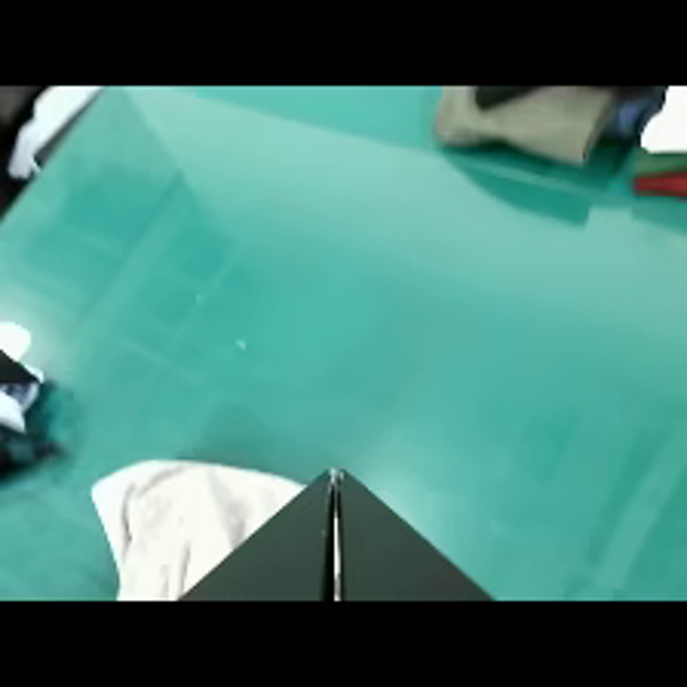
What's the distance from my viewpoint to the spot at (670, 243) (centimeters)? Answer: 58.3 centimeters.
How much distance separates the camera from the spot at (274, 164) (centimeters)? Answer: 74.7 centimeters.
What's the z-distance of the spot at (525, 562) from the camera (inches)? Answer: 20.3 inches.
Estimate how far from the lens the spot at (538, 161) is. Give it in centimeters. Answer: 65.4 centimeters.
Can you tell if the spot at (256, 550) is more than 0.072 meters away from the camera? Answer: Yes.
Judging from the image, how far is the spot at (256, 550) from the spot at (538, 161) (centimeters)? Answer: 62.5 centimeters.
